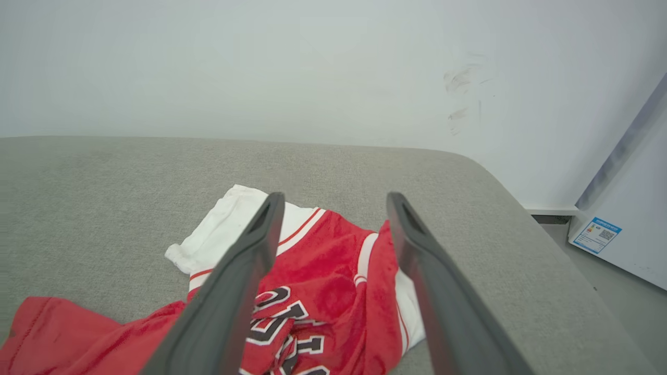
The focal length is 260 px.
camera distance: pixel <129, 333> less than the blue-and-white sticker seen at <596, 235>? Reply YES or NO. YES.
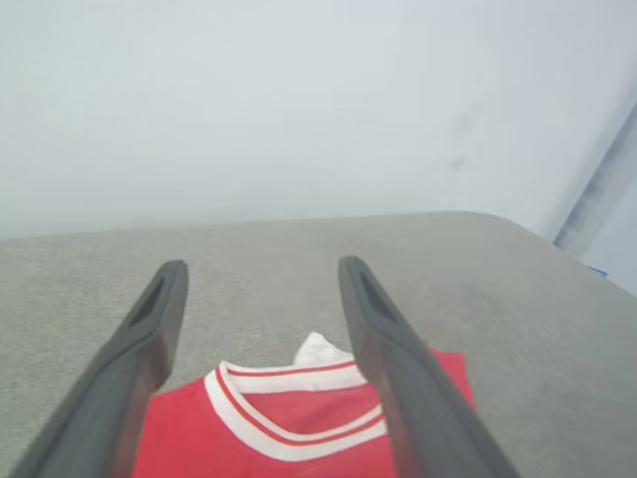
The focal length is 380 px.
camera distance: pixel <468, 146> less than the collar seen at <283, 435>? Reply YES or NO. NO.
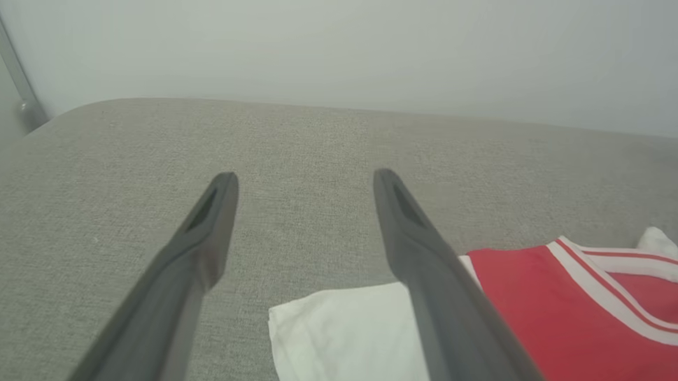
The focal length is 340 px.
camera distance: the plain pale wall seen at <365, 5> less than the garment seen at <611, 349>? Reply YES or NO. NO.
